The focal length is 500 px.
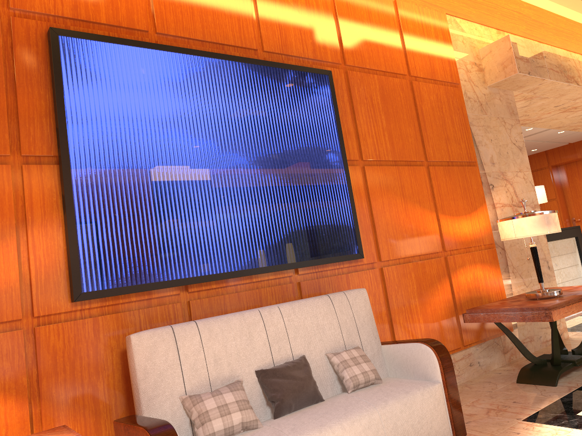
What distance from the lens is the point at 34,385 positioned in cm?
236

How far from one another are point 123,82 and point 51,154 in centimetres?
58

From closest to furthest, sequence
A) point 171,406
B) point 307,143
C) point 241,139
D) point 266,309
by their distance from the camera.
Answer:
point 171,406
point 266,309
point 241,139
point 307,143

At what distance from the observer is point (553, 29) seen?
6.64 metres

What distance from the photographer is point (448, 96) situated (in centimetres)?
484

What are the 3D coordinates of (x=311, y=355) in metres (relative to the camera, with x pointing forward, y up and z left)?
(2.90, -0.91, -0.12)

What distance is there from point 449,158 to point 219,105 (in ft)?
7.89

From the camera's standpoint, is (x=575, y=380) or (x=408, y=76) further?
(x=408, y=76)

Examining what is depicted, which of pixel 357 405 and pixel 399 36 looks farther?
pixel 399 36

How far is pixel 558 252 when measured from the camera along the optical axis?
28.6 feet

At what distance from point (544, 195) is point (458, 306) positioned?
5894 millimetres

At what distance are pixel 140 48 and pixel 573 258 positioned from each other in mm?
8672

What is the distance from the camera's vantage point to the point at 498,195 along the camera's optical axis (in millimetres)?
5073

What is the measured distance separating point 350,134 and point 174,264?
1804 mm

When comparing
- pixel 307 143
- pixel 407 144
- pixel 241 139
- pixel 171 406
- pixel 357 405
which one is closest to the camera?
pixel 171 406

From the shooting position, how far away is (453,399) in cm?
288

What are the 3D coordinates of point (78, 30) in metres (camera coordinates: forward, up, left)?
(2.82, 0.94, 1.19)

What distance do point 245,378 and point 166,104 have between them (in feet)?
5.32

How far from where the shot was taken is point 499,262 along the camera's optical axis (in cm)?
483

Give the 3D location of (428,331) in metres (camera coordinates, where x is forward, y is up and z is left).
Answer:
(3.99, -1.06, -1.09)

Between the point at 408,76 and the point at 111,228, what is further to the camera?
the point at 408,76

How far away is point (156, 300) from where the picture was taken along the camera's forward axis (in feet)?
9.13

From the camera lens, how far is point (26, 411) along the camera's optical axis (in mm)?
2302
